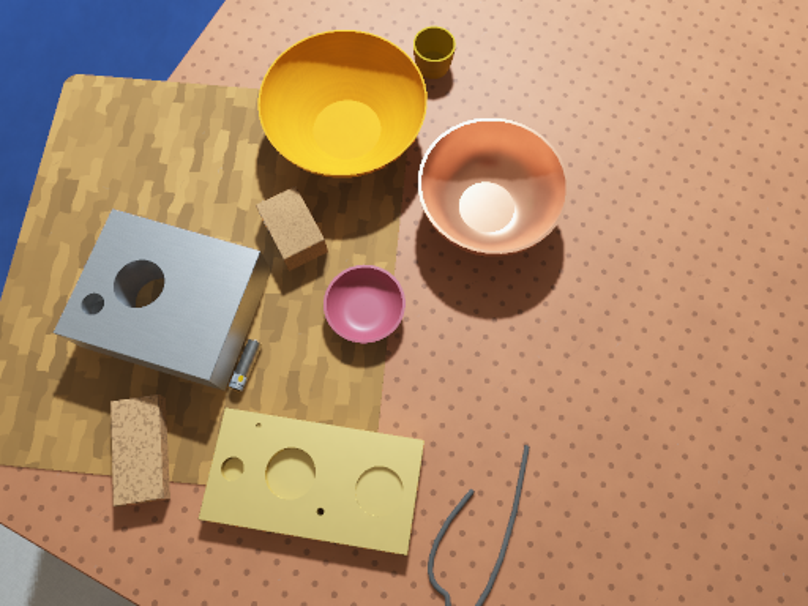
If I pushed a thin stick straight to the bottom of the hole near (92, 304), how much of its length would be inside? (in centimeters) 2.1 centimeters
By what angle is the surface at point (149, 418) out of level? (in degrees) 0 degrees
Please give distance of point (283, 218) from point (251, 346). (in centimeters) 13.2 centimeters
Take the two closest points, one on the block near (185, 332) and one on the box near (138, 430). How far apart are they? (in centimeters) 2.3 centimeters
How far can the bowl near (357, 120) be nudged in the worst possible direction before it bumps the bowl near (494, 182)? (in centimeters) 1.7 centimeters
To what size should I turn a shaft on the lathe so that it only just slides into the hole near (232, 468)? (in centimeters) 2.2 centimeters
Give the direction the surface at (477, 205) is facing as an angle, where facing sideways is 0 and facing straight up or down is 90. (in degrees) 90 degrees
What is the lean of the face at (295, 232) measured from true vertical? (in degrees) 90 degrees
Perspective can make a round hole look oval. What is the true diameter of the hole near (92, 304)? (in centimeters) 2.2 centimeters
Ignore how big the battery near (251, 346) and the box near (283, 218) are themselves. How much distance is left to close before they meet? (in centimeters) 8.1 centimeters
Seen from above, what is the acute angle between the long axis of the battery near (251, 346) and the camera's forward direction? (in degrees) 18 degrees
